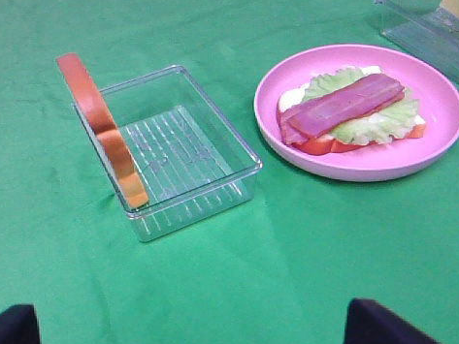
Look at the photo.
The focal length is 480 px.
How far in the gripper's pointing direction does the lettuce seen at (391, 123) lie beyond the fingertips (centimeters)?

38.2 centimeters forward.

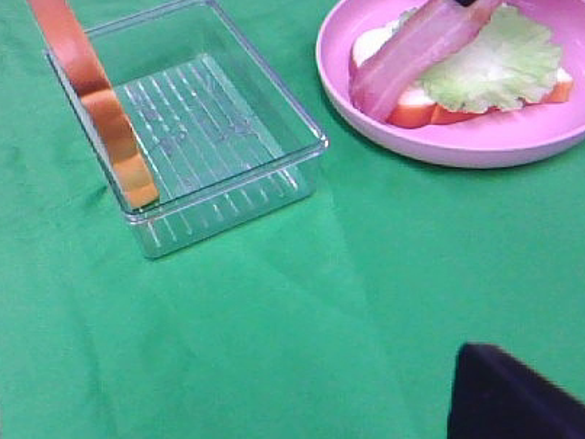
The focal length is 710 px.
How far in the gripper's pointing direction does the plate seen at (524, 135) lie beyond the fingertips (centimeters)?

36.6 centimeters forward.

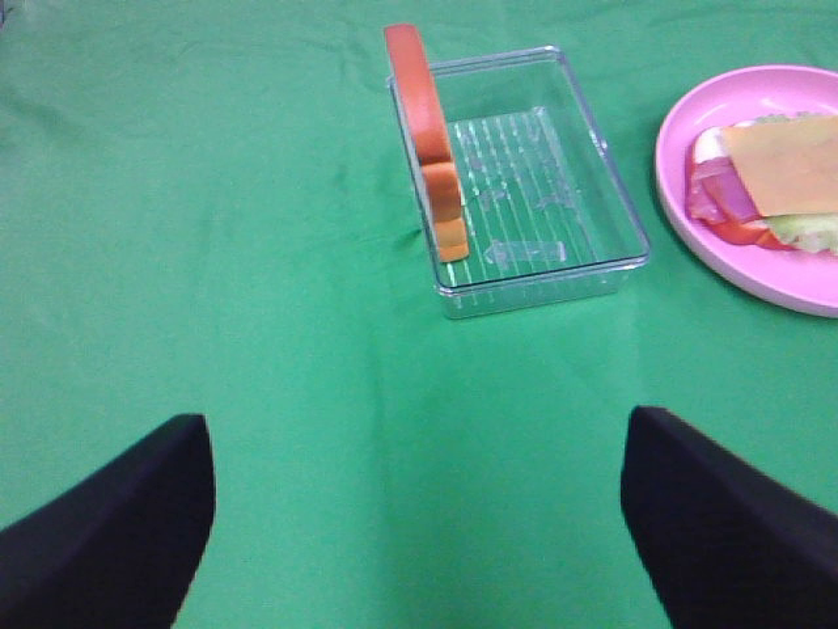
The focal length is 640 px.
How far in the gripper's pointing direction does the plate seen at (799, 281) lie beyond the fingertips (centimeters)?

29.5 centimeters forward.

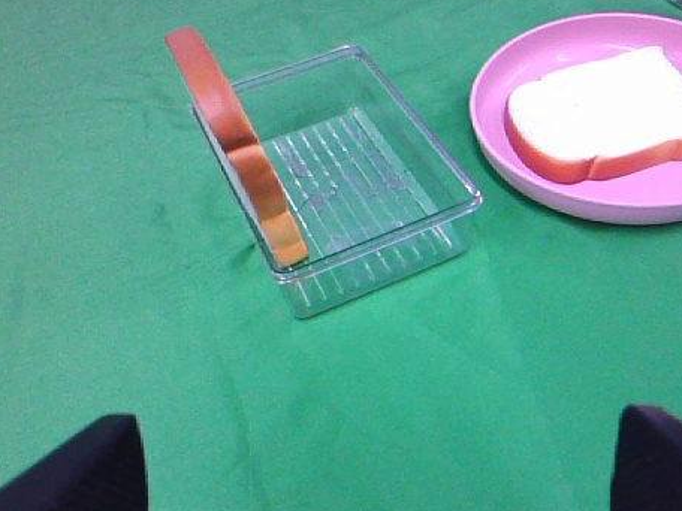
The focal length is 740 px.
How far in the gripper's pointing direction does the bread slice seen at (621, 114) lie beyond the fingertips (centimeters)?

40.8 centimeters forward.

